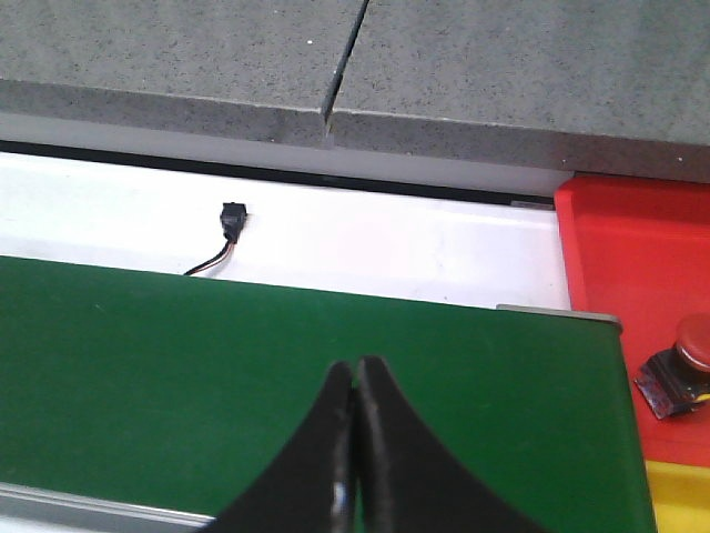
Question: Should a stitched panorama frame go on the left or right edge to reveal more space on the side of the gripper opposite the red button at (693, 328)?
Answer: Left

Question: If a hand at the photo's centre retreats from the red button at (693, 328), does it go left or right?
Answer: Left

